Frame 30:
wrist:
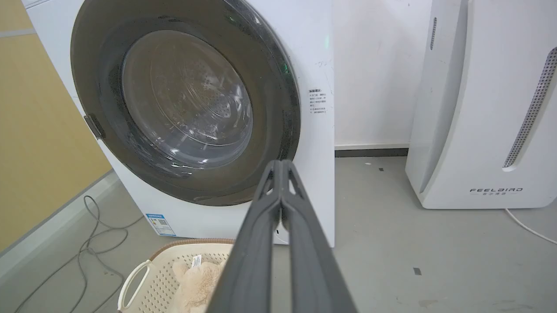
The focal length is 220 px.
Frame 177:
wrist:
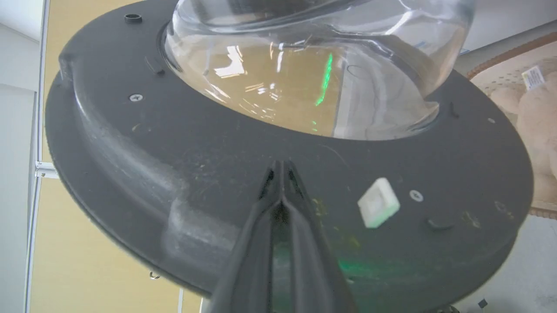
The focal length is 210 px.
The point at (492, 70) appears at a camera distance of 30.4cm.
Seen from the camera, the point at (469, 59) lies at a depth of 48.8cm.
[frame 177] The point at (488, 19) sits 36.2cm from the camera.
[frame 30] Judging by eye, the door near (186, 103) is 50.9cm from the camera.
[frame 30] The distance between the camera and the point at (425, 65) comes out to 61.4cm.
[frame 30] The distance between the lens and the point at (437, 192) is 65.5cm.
